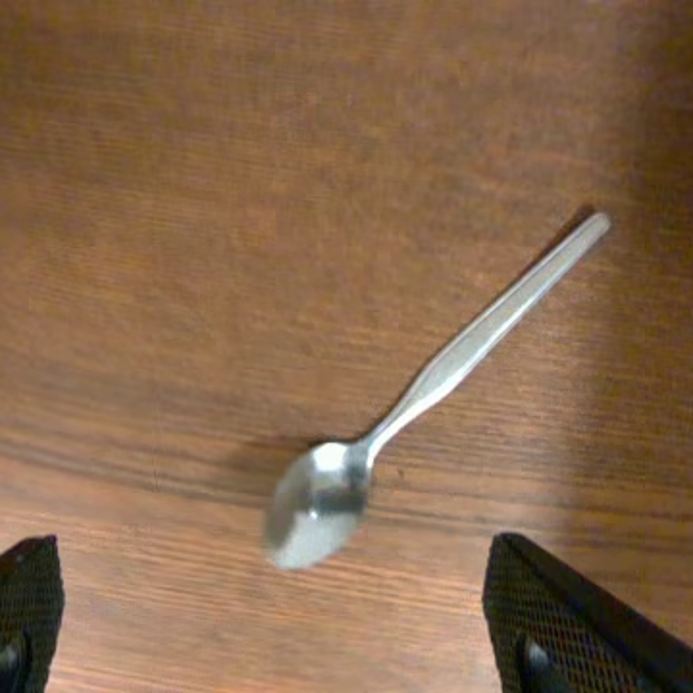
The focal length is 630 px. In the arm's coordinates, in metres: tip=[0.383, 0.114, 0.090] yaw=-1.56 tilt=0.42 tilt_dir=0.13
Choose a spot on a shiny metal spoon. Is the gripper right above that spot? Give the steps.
Shiny metal spoon: pixel (316, 509)
Where the gripper would land: (289, 444)
Gap right in the picture ≈ 0.009 m
Gap up in the picture ≈ -0.020 m
Picture right, in the arm's axes = (cos(yaw), sin(yaw)) = (cos(-1.56), sin(-1.56)) = (0.011, -1.000)
Picture up, in the arm's axes = (-sin(yaw), cos(yaw)) = (1.000, 0.011)
Move = gap right × picture right + gap up × picture up = 0.009 × (0.011, -1.000) + (-0.020) × (1.000, 0.011) = (-0.020, -0.009) m
Goal = tip + move = (0.383, 0.114) + (-0.020, -0.009) = (0.363, 0.105) m
Distance to move = √((-0.020)² + (-0.009)²) = 0.022 m
Lined up (within 0.02 m)? 0.022 ≥ 0.02, so no
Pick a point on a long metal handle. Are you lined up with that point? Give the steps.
Long metal handle: pixel (457, 359)
Where the gripper would land: (289, 444)
Gap right in the picture ≈ 0.051 m
Gap up in the picture ≈ 0.027 m
Picture right, in the arm's axes = (cos(yaw), sin(yaw)) = (cos(-1.56), sin(-1.56)) = (0.011, -1.000)
Picture up, in the arm's axes = (-sin(yaw), cos(yaw)) = (1.000, 0.011)
Move = gap right × picture right + gap up × picture up = 0.051 × (0.011, -1.000) + 0.027 × (1.000, 0.011) = (0.028, -0.051) m
Goal = tip + move = (0.383, 0.114) + (0.028, -0.051) = (0.411, 0.063) m
Distance to move = √(0.028² + (-0.051)²) = 0.058 m
Lined up (within 0.02 m)? 0.058 ≥ 0.02, so no
